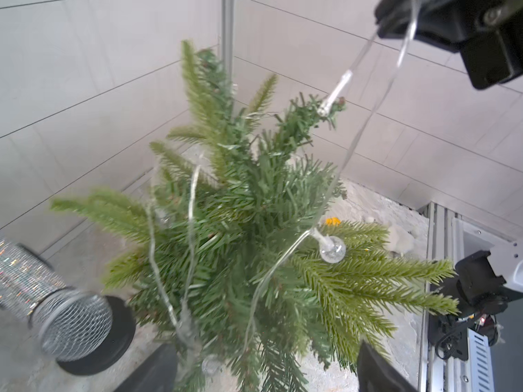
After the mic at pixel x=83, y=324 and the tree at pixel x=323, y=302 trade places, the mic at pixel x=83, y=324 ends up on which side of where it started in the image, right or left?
Right
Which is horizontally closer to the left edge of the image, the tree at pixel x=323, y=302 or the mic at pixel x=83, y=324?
The mic
